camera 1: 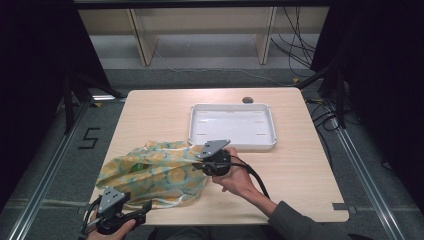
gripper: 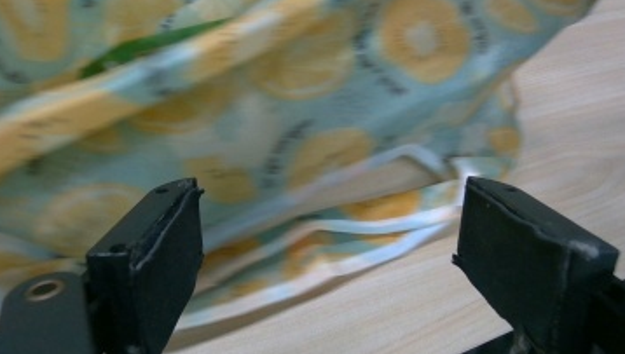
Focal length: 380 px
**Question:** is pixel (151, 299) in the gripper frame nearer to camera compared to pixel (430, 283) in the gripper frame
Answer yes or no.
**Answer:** yes

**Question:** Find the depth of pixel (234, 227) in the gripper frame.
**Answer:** 7.1 inches

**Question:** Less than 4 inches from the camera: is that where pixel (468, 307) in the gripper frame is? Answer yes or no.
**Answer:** no

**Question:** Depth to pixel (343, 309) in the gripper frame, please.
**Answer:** 6.8 inches

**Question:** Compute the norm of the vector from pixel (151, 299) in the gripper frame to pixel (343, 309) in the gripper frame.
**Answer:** 4.6 inches

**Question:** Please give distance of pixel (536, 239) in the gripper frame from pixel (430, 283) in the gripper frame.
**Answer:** 4.6 inches

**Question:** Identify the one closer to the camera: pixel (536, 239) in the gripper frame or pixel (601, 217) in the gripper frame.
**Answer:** pixel (536, 239) in the gripper frame

